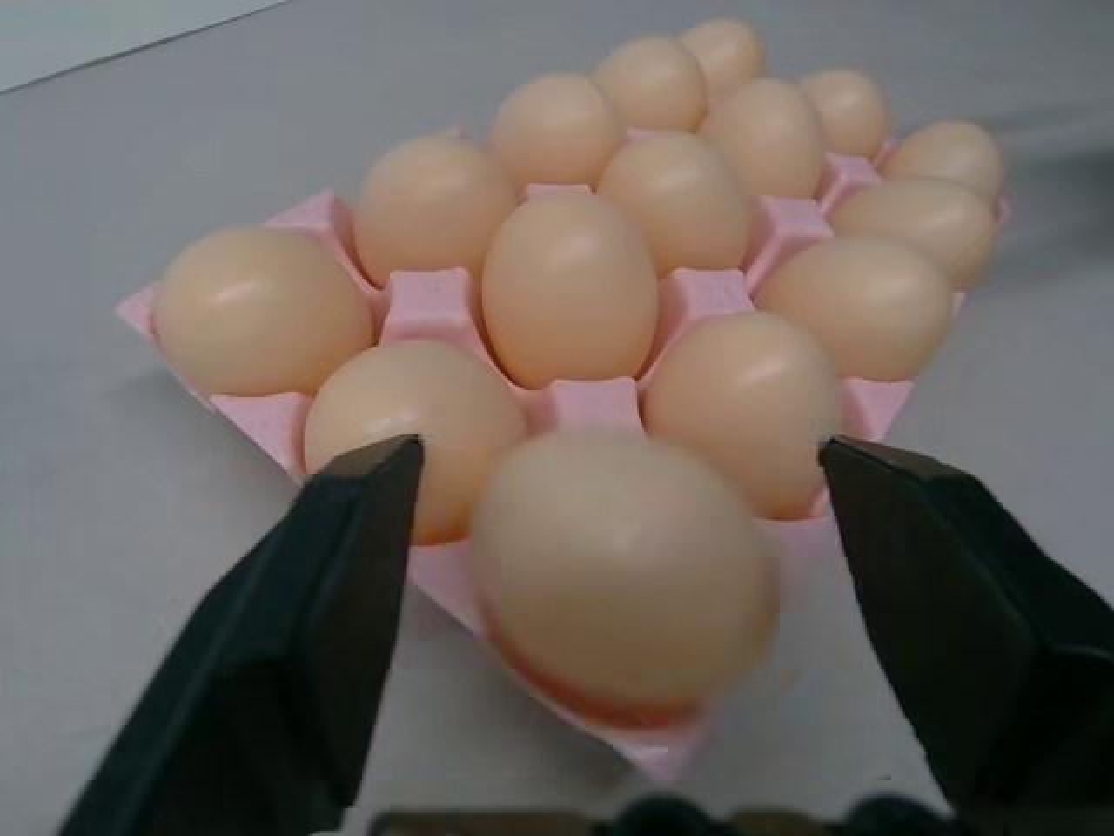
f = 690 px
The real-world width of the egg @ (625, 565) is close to 4.9 centimetres.
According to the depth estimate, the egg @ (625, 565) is 9.5 centimetres from the camera.
